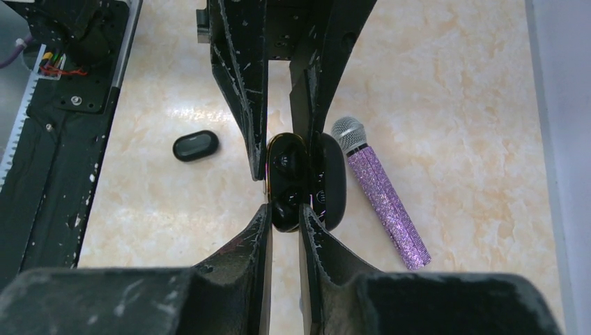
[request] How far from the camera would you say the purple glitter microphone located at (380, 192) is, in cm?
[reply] 42.5
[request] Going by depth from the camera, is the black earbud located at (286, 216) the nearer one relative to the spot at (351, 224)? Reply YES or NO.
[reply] YES
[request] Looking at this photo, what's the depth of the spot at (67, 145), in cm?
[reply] 43.7
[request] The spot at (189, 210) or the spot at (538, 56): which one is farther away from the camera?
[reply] spot at (538, 56)
